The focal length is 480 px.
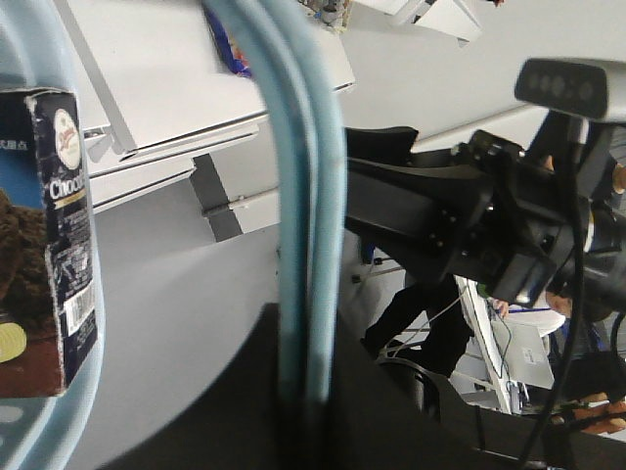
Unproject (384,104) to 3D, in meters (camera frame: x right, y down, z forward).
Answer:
(0.216, -0.283, 1.253)

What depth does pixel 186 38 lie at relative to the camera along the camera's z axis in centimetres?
60.4

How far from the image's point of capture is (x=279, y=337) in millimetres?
88

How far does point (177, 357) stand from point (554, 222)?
50.01 inches

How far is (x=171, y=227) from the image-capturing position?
57.31 inches

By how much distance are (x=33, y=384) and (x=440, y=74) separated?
1159 millimetres

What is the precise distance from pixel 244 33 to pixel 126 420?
4.170 ft

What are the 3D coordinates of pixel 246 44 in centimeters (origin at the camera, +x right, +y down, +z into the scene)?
(-0.9, -2.9, 8.2)

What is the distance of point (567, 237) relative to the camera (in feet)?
0.783

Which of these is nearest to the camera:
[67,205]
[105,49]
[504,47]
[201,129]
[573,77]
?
[67,205]

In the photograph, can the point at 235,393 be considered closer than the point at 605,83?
Yes

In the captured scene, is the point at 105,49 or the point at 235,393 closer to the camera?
the point at 235,393

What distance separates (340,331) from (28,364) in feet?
0.529

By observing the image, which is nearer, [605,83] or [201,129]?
[605,83]

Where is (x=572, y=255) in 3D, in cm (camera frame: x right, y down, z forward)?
(13.5, 2.0, 24.2)

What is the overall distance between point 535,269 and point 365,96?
3.650 feet

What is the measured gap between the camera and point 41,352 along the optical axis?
199 mm

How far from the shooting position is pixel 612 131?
238 millimetres

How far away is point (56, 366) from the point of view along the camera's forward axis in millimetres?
200

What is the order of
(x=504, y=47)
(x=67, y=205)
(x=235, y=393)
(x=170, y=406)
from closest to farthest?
(x=235, y=393) < (x=67, y=205) < (x=504, y=47) < (x=170, y=406)

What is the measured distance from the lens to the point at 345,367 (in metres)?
0.084

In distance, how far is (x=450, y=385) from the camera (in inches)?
18.88

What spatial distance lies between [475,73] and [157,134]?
906 mm
